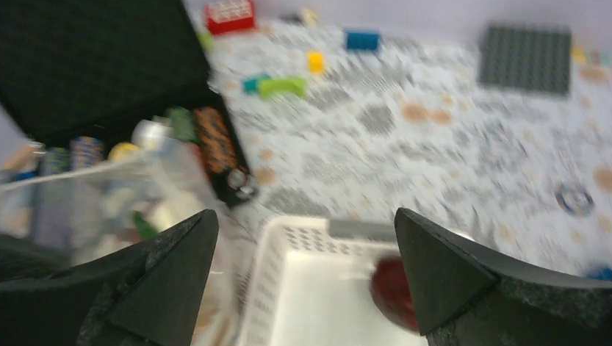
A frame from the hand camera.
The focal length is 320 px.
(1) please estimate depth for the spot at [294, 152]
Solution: 47.9 cm
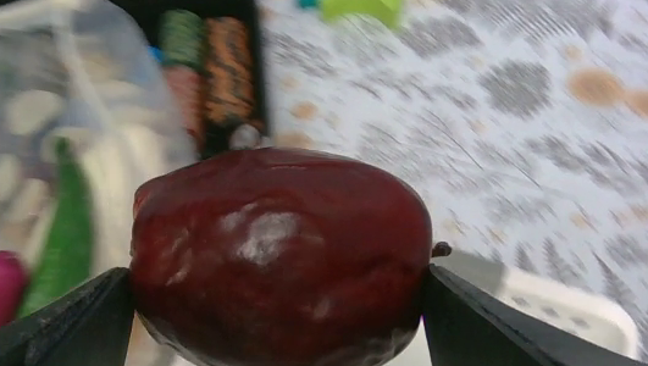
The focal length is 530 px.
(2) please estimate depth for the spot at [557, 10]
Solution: 50.6 cm
